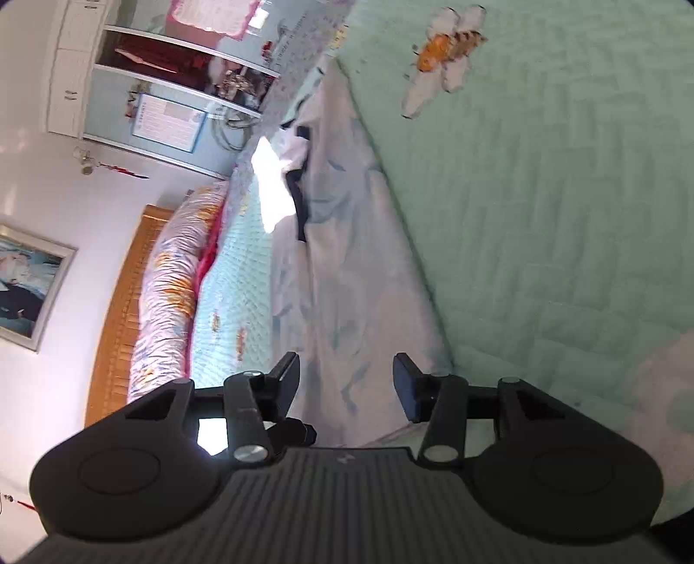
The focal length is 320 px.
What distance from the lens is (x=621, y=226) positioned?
0.095 meters

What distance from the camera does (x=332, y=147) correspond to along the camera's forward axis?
0.391 meters

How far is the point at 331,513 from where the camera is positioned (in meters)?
0.045

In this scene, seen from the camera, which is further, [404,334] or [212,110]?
[212,110]

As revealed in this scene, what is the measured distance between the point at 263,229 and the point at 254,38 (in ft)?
6.687

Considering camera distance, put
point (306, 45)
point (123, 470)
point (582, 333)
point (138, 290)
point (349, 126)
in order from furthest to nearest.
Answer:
point (138, 290) > point (306, 45) > point (349, 126) > point (582, 333) > point (123, 470)

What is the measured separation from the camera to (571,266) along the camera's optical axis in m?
0.115

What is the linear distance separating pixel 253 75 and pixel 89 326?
208.8cm

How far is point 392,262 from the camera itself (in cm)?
22.7

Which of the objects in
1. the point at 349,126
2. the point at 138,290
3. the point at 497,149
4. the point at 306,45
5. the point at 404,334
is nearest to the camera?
the point at 497,149

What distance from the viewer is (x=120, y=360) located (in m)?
1.296

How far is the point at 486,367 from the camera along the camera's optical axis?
0.484 feet

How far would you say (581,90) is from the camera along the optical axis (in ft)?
0.373

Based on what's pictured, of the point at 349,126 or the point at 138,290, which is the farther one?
the point at 138,290

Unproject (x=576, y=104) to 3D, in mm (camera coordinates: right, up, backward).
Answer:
(118, 94, -117)

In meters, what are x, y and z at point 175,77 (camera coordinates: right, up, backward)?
(-1.356, 1.606, -1.844)

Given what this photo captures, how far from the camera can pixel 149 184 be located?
2148 mm

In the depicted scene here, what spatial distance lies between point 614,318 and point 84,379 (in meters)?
1.943

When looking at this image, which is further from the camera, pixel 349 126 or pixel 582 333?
pixel 349 126

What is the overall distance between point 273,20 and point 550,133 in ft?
7.834

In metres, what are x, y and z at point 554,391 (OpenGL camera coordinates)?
(0.087, -0.045, -0.112)

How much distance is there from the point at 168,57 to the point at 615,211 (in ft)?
9.087

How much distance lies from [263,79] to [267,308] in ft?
7.666
